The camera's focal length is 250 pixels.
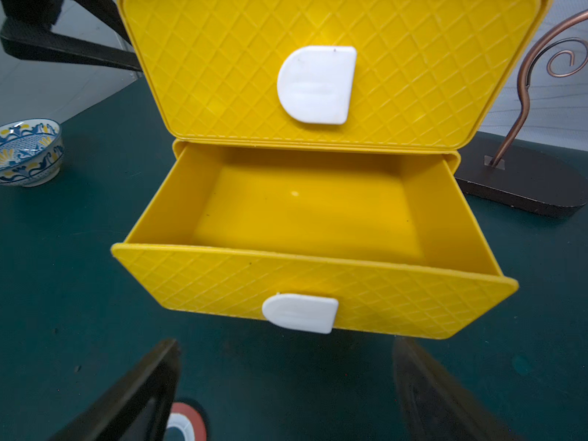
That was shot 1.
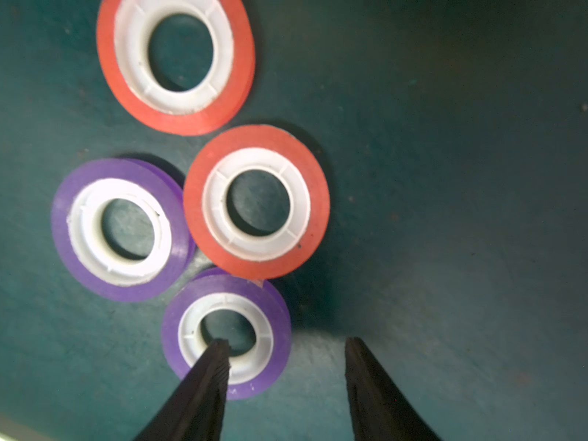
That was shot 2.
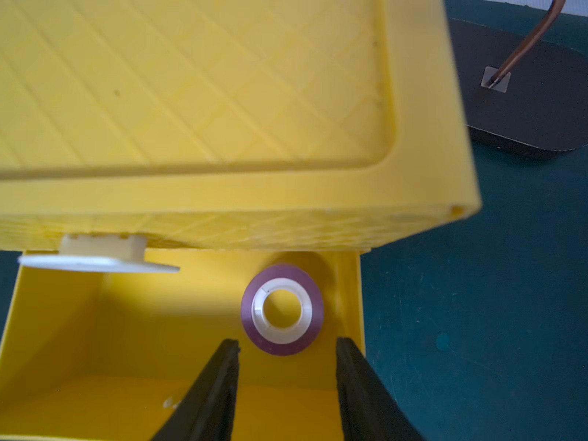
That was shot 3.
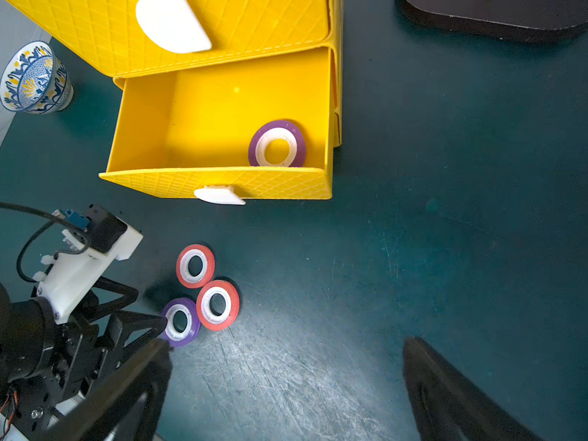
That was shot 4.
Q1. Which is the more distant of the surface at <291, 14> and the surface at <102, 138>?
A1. The surface at <102, 138>

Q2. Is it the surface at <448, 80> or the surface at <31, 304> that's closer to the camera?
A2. The surface at <31, 304>

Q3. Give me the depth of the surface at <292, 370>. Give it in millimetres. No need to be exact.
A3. 275mm

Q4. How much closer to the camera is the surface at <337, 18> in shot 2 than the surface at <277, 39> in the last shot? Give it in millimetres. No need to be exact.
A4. 70mm

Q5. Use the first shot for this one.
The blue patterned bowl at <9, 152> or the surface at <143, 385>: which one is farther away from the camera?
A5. The blue patterned bowl at <9, 152>

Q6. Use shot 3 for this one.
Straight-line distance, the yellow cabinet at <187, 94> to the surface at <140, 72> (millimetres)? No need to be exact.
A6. 14mm

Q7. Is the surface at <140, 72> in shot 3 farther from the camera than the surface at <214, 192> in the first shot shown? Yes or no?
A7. No

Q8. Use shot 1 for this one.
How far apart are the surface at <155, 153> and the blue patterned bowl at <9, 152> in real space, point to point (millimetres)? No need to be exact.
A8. 202mm

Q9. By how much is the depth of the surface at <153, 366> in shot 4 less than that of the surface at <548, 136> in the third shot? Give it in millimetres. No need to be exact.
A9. 174mm

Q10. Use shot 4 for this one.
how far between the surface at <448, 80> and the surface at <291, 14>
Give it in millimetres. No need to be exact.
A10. 245mm

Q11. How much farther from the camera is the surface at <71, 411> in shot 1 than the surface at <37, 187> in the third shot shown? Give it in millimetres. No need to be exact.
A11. 142mm

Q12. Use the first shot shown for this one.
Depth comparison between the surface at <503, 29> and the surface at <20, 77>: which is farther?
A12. The surface at <20, 77>

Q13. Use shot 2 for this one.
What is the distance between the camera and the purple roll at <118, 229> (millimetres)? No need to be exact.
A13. 101mm

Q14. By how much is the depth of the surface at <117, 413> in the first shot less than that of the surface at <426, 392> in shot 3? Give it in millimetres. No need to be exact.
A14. 168mm

